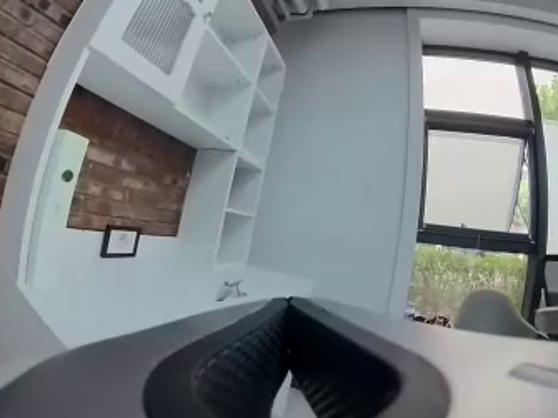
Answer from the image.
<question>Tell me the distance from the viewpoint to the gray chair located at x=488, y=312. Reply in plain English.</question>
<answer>The gray chair located at x=488, y=312 lies at roughly 1076 mm from the camera.</answer>
